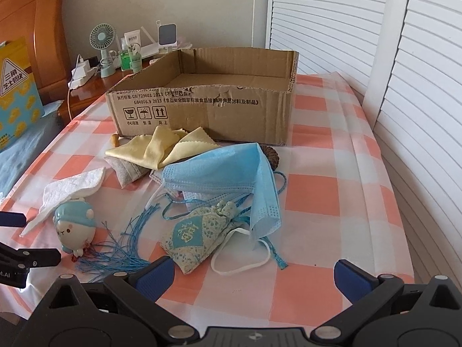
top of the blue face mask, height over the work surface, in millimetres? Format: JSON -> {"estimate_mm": 48}
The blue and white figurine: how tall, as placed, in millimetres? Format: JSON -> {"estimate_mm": 43}
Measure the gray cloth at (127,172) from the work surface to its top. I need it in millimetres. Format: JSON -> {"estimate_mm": 16}
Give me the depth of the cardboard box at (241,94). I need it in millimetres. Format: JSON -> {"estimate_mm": 263}
